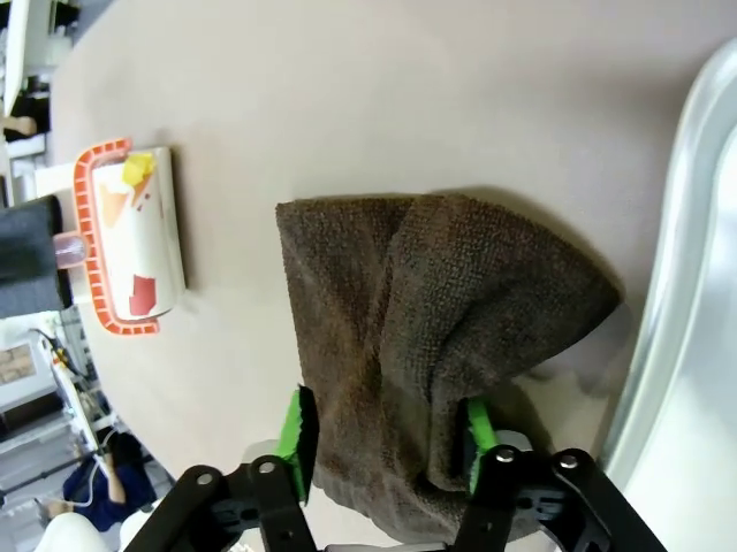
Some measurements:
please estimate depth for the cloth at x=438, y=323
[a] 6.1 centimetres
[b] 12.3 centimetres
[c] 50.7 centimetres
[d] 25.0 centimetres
[b] 12.3 centimetres
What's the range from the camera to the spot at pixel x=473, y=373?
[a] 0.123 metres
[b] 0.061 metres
[a] 0.123 metres
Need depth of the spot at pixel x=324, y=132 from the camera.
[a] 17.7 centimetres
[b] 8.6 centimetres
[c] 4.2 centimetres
[a] 17.7 centimetres
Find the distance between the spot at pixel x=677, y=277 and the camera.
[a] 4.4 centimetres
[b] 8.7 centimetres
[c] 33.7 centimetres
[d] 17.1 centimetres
[b] 8.7 centimetres
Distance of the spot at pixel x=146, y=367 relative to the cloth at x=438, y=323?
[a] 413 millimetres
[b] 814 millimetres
[a] 413 millimetres
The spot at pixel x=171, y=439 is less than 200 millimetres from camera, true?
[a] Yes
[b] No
[b] No
